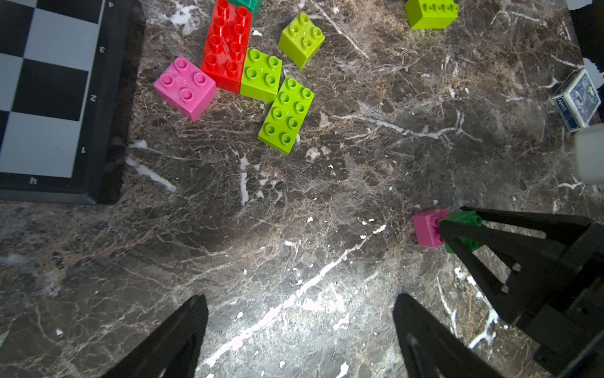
If someone pokes the right side of the green toy block at pixel 280,130 from the camera's perspective, does it slide closer or farther with respect to the lego at pixel 183,85? Answer: Closer.
A person stands opposite the camera, facing it. Is 'reach left from the green toy block at pixel 280,130' the right advice for getting the lego at pixel 183,85? Answer: No.
